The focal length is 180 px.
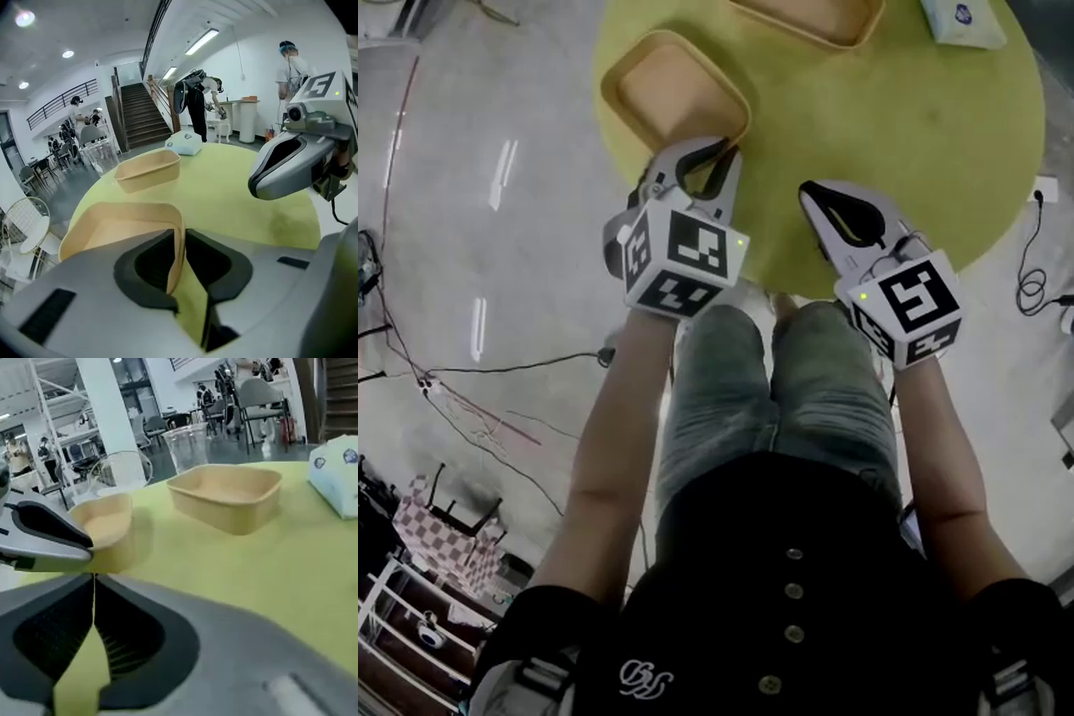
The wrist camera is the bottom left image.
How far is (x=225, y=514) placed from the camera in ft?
0.781

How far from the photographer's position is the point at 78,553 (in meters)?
0.154

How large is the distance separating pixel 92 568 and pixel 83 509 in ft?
0.508

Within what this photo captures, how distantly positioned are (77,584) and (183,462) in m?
0.321

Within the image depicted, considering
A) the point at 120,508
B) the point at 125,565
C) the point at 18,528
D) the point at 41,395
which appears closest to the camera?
the point at 18,528

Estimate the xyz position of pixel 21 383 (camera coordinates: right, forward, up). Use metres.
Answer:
(-3.124, 1.870, 3.285)

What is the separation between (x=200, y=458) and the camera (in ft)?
1.135

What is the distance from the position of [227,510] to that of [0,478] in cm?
24.7

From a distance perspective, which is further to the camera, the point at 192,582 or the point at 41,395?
the point at 41,395

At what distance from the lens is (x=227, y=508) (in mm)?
230

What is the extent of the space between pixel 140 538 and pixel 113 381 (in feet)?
5.503

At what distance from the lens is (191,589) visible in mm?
188

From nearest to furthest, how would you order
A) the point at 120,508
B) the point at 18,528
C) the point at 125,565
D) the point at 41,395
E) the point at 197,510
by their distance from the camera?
the point at 18,528 < the point at 125,565 < the point at 197,510 < the point at 120,508 < the point at 41,395

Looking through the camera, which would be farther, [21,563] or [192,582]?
[192,582]

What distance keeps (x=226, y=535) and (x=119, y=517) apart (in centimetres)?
17.9

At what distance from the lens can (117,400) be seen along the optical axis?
1246 millimetres

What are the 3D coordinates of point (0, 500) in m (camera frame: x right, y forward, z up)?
(-0.155, 0.105, 0.024)

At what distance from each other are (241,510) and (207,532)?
2.22 inches

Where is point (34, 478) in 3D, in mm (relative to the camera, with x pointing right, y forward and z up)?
(-2304, 2159, 871)

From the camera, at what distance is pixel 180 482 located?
12.99 inches

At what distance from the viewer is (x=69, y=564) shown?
0.149 metres

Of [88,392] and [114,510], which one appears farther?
[88,392]

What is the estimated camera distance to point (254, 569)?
0.198 metres
